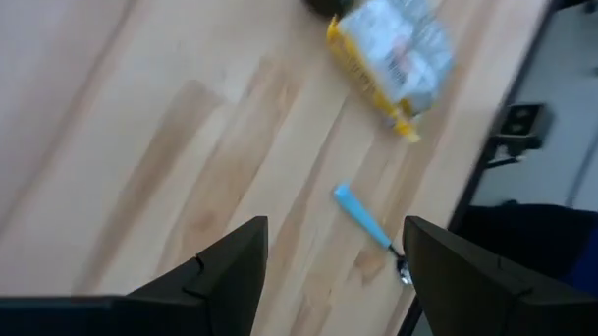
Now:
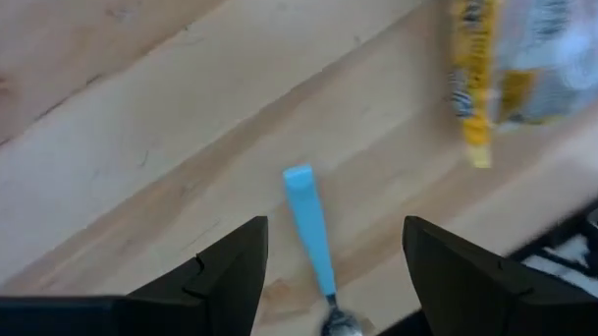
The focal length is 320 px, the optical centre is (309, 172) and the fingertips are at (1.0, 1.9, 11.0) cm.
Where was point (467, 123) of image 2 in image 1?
[398, 127]
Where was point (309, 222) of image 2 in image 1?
[358, 209]
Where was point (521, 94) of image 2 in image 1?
[409, 105]
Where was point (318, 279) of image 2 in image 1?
[379, 241]
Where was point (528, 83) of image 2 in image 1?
[409, 100]
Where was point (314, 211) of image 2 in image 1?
[357, 204]
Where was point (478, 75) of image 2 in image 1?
[388, 107]
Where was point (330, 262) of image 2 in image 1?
[380, 228]
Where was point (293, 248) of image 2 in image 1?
[358, 230]
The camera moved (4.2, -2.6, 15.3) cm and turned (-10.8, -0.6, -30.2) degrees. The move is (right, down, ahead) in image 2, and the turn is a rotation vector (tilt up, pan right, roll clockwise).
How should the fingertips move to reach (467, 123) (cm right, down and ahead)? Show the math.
In image 1: (398, 127)
Lens distortion: small
Corrected for the turn = (398, 127) rotated by (10.8, 0.6, 30.2) degrees = (431, 120)
Disparity in x = 431 - 467 = -36 px
Pixels from centre = 431 - 309 = 122 px
Depth = (focal length * move right - pixels from centre * move ahead) / disparity = (320 * 4.2 - 122 * 15.3) / (-36) = (1344 - 1866.6) / (-36) = -522.6 / (-36) = 14.5 cm
Right of the camera = (x - centre x) * depth / focal length = (467 - 309) * 14.5 / 320 = 7.2 cm
Down from the camera = (y - centre y) * depth / focal length = (123 - 172) * 14.5 / 320 = -2.2 cm
Offset = (right, down, depth) - fingertips = (7.2, -2.2, 14.5) - (1.0, 1.9, 11.0) = (6.2, -4.1, 3.5) cm
Between the fingers? no
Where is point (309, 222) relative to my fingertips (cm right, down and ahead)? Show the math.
In image 1: (358, 209)
Lens distortion: small
Corrected for the turn = (358, 209) rotated by (10.8, 0.6, 30.2) degrees = (351, 172)
Disparity in y = 172 - 222 = -50 px
Pixels from centre = 172 - 172 = 0 px
Depth = (focal length * move down - pixels from centre * move ahead) / disparity = (320 * (-2.6) - 0 * 15.3) / (-50) = (-832 - 0) / (-50) = -832 / (-50) = 16.6 cm
Right of the camera = (x - centre x) * depth / focal length = (309 - 309) * 16.6 / 320 = 0.0 cm
Down from the camera = (y - centre y) * depth / focal length = (222 - 172) * 16.6 / 320 = 2.6 cm
Offset = (right, down, depth) - fingertips = (0.0, 2.6, 16.6) - (1.0, 1.9, 11.0) = (-1.0, 0.7, 5.6) cm
Between the fingers? no
